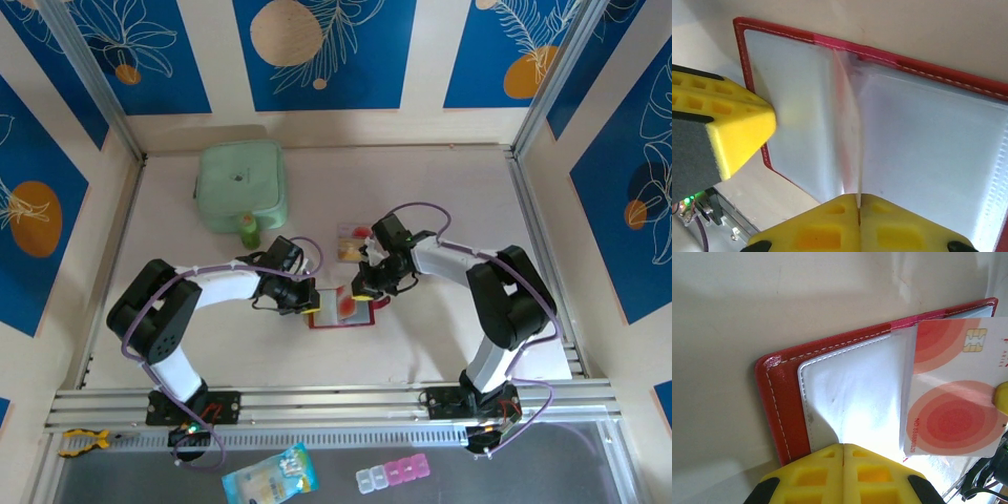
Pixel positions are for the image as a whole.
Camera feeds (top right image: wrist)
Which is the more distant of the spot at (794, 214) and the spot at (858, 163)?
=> The spot at (794, 214) sits farther back.
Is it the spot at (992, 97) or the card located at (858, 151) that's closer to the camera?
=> Looks like the spot at (992, 97).
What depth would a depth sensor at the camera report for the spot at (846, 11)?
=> About 10.3 centimeters.
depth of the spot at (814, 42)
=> Its depth is about 11.9 centimeters.
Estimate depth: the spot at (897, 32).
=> 9.3 centimeters or so.
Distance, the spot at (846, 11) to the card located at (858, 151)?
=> I get 5.9 centimeters.
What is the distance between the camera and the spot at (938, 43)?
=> The camera is 8.5 centimeters from the spot at (938, 43).
